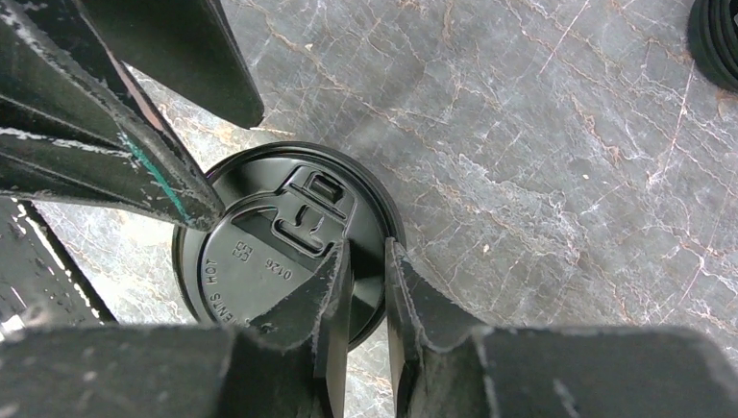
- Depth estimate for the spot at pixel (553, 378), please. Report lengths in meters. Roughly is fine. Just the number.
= 0.03
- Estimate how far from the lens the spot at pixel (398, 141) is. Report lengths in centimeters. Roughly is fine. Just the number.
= 26
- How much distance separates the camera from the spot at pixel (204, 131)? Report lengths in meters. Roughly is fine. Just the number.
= 0.27
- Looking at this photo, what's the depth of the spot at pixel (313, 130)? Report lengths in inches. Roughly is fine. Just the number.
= 10
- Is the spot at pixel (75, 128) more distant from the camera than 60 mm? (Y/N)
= Y.
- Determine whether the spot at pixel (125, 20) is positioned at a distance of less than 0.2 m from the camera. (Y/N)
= Y.
